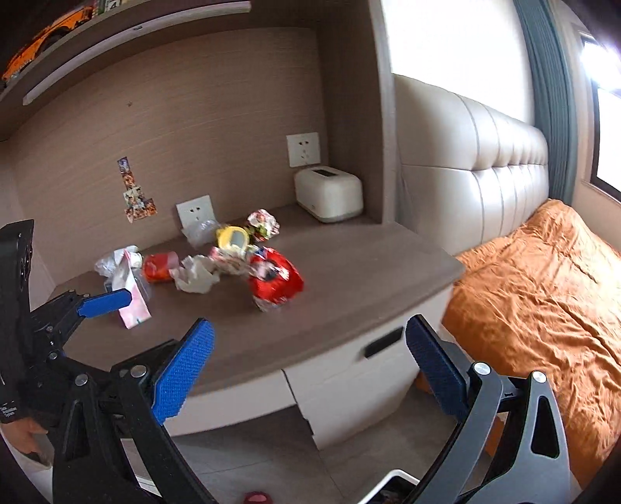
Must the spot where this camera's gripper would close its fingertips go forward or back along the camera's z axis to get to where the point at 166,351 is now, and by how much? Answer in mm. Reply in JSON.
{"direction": "back", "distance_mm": 50}

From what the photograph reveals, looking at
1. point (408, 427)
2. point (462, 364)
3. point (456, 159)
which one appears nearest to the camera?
point (462, 364)

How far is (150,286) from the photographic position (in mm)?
373

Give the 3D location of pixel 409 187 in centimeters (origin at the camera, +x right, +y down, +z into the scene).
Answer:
(28.2, -19.0, 61.7)

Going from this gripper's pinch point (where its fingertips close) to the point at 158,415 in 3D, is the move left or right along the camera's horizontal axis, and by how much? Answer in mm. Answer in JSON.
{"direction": "left", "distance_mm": 50}

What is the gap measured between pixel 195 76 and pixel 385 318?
0.60 meters

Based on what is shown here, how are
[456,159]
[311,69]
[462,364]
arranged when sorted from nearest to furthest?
[462,364]
[311,69]
[456,159]

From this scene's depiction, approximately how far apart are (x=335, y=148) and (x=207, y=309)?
0.47m

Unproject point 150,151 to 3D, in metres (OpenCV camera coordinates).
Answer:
(-0.365, -0.237, 0.415)

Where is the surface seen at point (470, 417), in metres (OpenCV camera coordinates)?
(0.044, 0.045, 0.042)

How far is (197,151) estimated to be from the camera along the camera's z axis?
0.47 metres

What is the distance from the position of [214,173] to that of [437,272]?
0.51 metres

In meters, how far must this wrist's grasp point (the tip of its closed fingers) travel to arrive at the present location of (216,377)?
0.17

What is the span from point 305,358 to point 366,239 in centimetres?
26.6

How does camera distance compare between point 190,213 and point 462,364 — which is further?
point 190,213

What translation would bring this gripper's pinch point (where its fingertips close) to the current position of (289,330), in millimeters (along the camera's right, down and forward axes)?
(-26, 55, 148)

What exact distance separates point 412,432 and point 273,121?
116.4cm

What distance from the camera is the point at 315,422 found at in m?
0.42

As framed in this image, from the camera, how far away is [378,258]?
0.38 meters

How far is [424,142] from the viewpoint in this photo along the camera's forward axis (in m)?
0.54

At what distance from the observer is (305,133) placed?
0.55 meters

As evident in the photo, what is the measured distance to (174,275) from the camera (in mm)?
367

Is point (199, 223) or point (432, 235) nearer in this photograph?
point (199, 223)

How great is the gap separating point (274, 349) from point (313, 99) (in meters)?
0.57

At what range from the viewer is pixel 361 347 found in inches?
12.90

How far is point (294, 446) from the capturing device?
709 millimetres

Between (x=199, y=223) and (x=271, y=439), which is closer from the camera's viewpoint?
(x=199, y=223)
